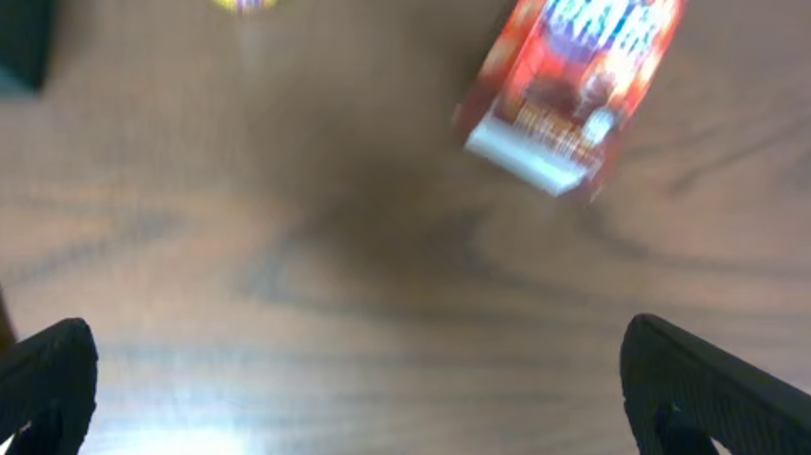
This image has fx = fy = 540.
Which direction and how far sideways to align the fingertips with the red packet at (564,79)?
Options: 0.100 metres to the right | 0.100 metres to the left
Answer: 0.100 metres to the right
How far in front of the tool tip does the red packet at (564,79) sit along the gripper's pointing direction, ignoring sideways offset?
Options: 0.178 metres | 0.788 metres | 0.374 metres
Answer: 0.178 metres
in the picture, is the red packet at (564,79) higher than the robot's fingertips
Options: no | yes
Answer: yes
